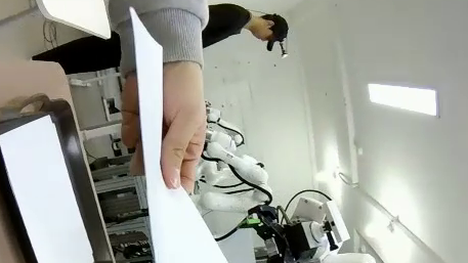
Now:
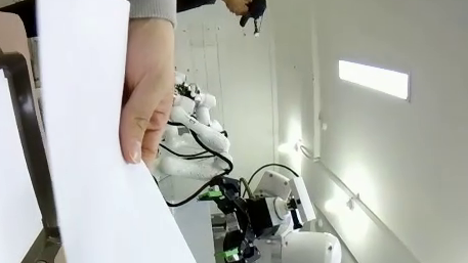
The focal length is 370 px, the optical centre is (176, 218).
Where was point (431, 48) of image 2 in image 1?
[454, 61]
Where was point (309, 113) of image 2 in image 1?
[344, 139]
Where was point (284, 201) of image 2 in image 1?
[319, 224]
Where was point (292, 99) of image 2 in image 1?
[326, 127]
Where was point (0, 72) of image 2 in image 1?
[48, 117]
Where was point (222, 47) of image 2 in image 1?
[254, 80]
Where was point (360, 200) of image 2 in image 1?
[400, 222]
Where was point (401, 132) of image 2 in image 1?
[435, 149]
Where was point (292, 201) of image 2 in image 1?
[327, 223]
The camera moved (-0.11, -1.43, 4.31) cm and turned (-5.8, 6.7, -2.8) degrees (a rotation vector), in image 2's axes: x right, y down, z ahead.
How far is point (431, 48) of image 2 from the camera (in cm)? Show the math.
Match in image 1: (454, 61)
Lens distortion: too large to triangulate
Depth by eye ≈ 179.5 cm
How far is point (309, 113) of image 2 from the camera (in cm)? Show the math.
Match in image 1: (344, 139)
Lens distortion: too large to triangulate
Depth by eye ≈ 392.8 cm
